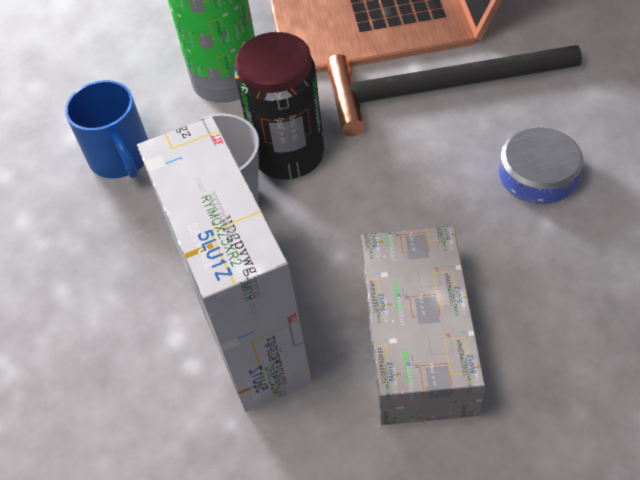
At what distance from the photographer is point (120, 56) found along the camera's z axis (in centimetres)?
107.5

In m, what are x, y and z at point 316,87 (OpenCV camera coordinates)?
(-0.004, -0.157, 0.862)

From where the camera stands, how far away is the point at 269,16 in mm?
1097

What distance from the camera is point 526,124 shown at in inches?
37.66

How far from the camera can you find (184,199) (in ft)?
2.18

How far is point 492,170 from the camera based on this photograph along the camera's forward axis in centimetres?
92.2

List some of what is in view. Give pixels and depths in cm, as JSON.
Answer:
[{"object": "jar", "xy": [281, 103], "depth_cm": 83.3}]

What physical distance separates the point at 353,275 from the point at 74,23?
0.55 metres

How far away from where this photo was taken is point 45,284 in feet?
2.89

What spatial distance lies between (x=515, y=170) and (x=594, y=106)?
0.16m

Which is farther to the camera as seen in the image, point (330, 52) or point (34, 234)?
point (330, 52)

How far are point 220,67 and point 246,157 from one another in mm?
132

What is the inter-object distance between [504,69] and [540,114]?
69mm

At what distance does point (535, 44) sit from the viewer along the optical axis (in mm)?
1029

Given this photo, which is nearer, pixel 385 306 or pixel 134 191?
pixel 385 306

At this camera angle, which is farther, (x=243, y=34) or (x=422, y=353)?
(x=243, y=34)

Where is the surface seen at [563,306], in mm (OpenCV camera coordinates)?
(238, 65, 820)

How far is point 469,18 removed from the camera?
1.04m
